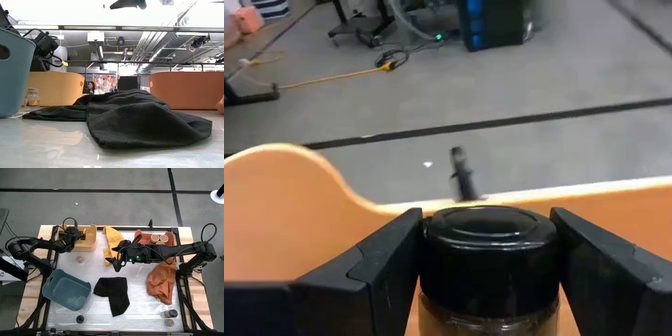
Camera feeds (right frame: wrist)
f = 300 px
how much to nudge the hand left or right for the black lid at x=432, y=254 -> 0.7 inches to the left.
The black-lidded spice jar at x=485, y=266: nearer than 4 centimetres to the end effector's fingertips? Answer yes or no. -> Yes.
